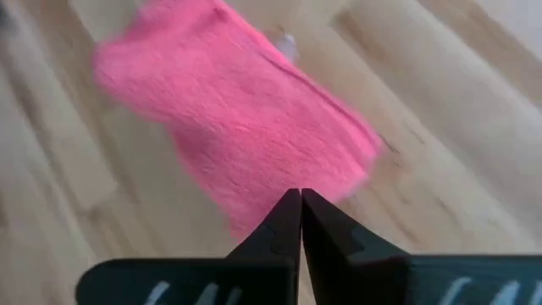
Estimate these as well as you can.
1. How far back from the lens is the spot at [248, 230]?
16.5 centimeters
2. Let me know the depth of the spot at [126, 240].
18.9 centimeters
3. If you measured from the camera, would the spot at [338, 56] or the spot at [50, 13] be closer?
the spot at [338, 56]
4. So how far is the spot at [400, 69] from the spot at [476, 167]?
6.6 centimeters
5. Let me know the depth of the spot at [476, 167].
14.1 centimeters
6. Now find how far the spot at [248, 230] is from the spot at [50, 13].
24.9 centimeters
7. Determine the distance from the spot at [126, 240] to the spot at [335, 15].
20.3 centimeters
